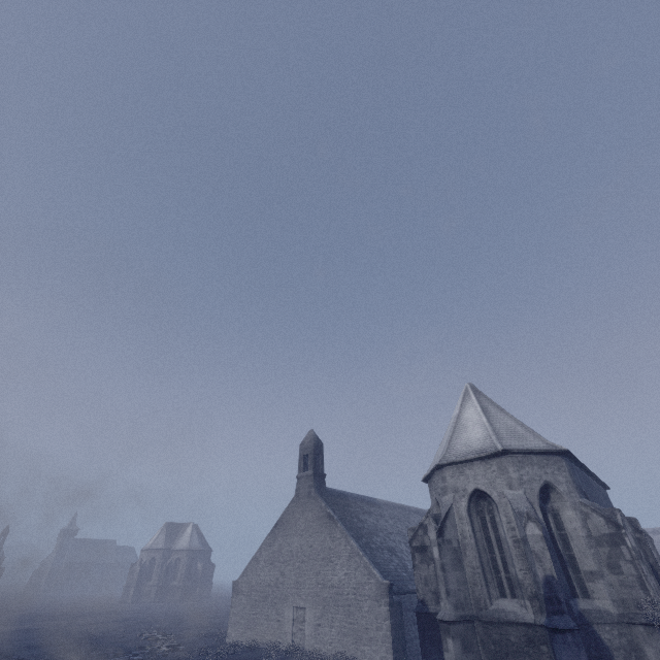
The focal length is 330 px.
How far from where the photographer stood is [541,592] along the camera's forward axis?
34.3ft

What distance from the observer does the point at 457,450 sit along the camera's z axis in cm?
1509

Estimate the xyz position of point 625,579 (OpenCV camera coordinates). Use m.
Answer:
(9.81, 8.27, 10.96)

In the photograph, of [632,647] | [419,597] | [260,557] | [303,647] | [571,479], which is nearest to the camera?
[632,647]

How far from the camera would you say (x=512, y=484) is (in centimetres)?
1292

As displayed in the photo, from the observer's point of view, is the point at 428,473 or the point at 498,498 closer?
the point at 498,498

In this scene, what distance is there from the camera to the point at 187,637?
950 inches

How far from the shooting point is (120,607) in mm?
48031

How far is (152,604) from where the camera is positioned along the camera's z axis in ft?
173

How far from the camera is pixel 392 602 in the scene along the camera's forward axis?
16.8m

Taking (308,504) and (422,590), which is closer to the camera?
(422,590)

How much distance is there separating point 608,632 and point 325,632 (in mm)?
14156

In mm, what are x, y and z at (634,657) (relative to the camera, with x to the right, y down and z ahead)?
(9335, 10030, 10109)

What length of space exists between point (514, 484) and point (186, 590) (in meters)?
68.3

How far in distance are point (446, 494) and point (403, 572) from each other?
372 inches

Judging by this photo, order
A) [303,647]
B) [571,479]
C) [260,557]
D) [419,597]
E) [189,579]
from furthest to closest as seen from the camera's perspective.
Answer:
[189,579], [260,557], [303,647], [419,597], [571,479]

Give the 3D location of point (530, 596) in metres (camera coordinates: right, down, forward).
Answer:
(6.79, 9.02, 11.16)

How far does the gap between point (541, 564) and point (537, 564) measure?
4.7 inches

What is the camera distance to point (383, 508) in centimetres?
2855

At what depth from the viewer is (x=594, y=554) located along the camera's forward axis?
11688mm

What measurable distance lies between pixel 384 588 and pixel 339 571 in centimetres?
326

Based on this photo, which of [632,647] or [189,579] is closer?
[632,647]

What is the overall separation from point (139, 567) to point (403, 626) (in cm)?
6109
